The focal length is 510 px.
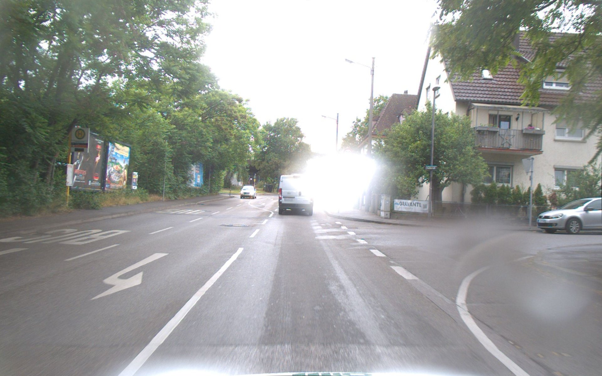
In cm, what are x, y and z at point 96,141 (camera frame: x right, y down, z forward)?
(-1036, -203, 2507)

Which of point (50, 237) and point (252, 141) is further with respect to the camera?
point (252, 141)

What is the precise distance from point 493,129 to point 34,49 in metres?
21.8

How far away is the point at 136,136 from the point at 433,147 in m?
16.9

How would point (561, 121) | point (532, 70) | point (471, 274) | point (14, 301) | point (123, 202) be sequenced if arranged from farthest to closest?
point (123, 202) → point (532, 70) → point (561, 121) → point (471, 274) → point (14, 301)

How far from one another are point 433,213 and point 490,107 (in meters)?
6.59

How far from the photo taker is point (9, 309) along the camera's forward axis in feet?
20.3

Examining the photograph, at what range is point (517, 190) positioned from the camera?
81.2ft

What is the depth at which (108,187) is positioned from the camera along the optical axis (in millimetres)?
27095

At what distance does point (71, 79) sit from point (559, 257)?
19.1 metres

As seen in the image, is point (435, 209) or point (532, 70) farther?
point (435, 209)

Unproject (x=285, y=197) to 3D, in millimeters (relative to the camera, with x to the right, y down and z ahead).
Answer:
(-1156, 667, 28548)

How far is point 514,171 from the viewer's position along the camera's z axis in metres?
28.2

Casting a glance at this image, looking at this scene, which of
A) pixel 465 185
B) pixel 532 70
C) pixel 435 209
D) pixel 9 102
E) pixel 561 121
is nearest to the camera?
pixel 561 121

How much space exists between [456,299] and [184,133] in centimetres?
3475

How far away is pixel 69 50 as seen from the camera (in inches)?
481

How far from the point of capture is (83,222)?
18592mm

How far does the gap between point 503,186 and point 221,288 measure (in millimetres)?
19919

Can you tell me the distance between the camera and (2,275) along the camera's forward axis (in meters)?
8.39

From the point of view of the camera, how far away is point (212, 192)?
5680cm

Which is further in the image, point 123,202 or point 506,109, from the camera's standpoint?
point 123,202

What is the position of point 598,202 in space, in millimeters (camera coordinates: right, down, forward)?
(11911, 682, 20629)

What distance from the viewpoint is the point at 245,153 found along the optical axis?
170 feet
